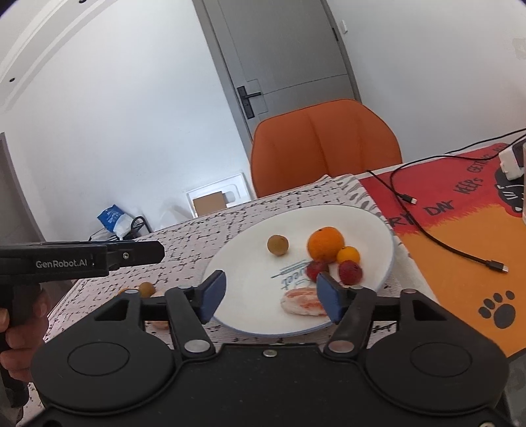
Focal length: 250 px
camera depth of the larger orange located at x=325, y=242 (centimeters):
26
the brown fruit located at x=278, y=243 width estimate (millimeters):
28
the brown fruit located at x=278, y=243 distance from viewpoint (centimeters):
30
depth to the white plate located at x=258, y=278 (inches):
11
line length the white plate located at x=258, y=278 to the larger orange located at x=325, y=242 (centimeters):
9
